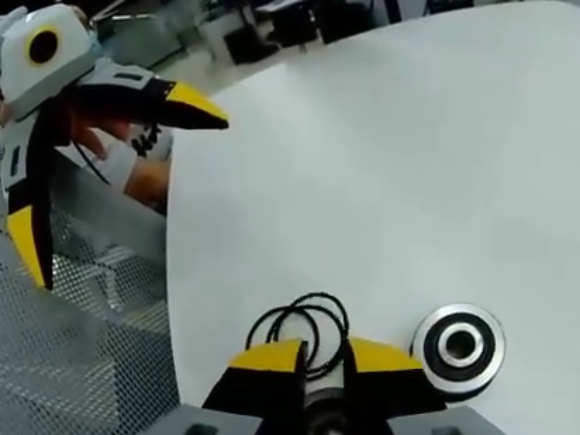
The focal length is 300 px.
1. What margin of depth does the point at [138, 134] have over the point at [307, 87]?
22.0 cm
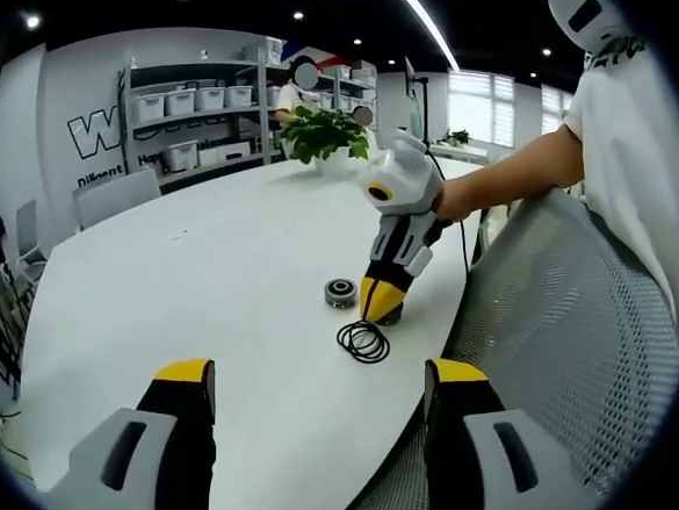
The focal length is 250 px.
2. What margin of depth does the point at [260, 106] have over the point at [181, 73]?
65.7 cm
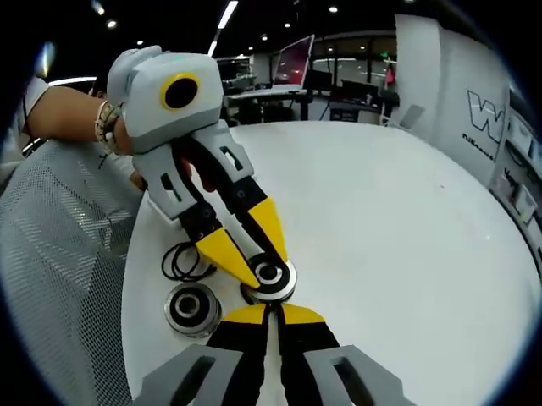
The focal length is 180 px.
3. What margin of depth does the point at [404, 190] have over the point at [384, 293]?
12.5 cm
